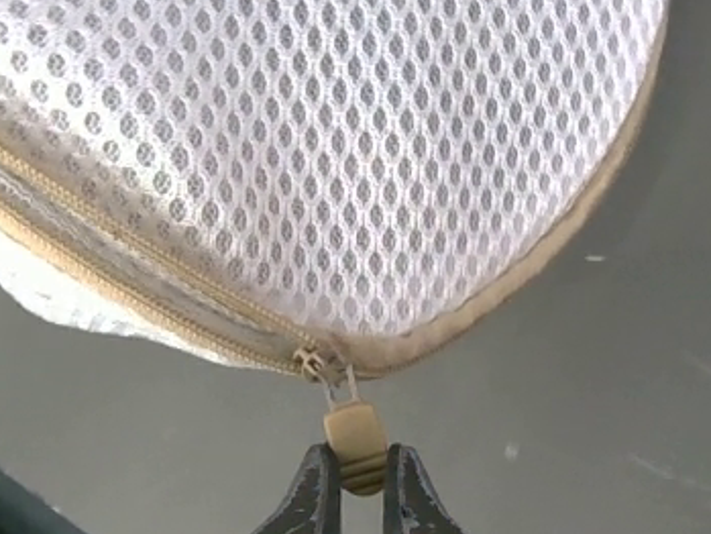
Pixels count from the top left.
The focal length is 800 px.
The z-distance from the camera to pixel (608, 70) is 155 mm.
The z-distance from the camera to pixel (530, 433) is 271 mm.
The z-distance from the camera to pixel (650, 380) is 262 mm.
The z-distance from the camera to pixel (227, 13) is 131 mm.
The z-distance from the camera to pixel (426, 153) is 141 mm.
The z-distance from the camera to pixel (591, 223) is 269 mm.
